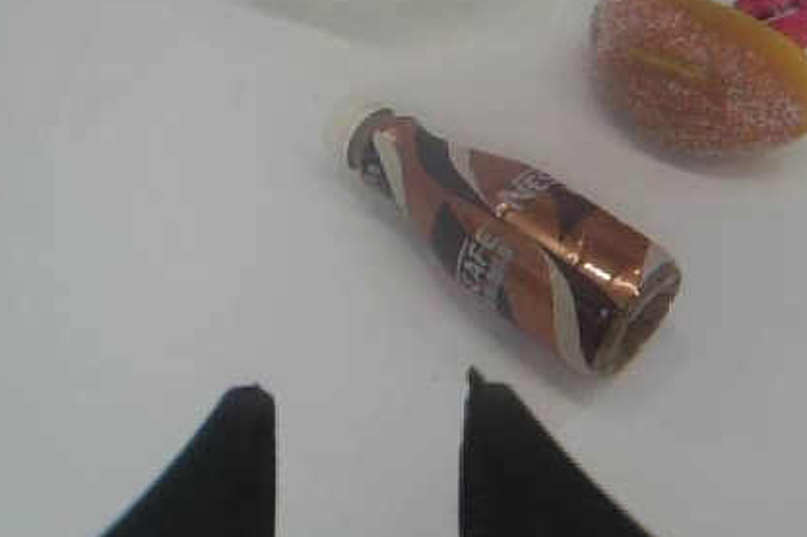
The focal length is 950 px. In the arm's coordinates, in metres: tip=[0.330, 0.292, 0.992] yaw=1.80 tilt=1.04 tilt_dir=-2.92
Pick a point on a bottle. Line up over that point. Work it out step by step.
Bottle: pixel (532, 249)
Where the gripper would land: below the picture
Offset right in the picture ≈ 0.067 m
Offset up in the picture ≈ 0.161 m
Picture right, in the arm's axes = (cos(yaw), sin(yaw)) = (cos(1.80), sin(1.80)) = (-0.227, 0.974)
Picture up, in the arm's axes = (-sin(yaw), cos(yaw)) = (-0.974, -0.227)
Move = offset right × picture right + offset up × picture up = 0.067 × (-0.227, 0.974) + 0.161 × (-0.974, -0.227) = (-0.172, 0.029) m
Target = tip + move = (0.330, 0.292) + (-0.172, 0.029) = (0.158, 0.321) m
Distance to move = √((-0.172)² + 0.029²) = 0.174 m
Lined up to begin with (within 0.02 m)? 0.174 ≥ 0.02, so no
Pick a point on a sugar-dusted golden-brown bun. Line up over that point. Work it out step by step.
Sugar-dusted golden-brown bun: pixel (695, 74)
Where the gripper would land: below the picture
Offset right in the picture ≈ 0.150 m
Offset up in the picture ≈ 0.258 m
Picture right, in the arm's axes = (cos(yaw), sin(yaw)) = (cos(1.80), sin(1.80)) = (-0.227, 0.974)
Picture up, in the arm's axes = (-sin(yaw), cos(yaw)) = (-0.974, -0.227)
Move = offset right × picture right + offset up × picture up = 0.150 × (-0.227, 0.974) + 0.258 × (-0.974, -0.227) = (-0.285, 0.088) m
Target = tip + move = (0.330, 0.292) + (-0.285, 0.088) = (0.045, 0.380) m
Distance to move = √((-0.285)² + 0.088²) = 0.298 m
Lined up to begin with (within 0.02 m)? 0.298 ≥ 0.02, so no
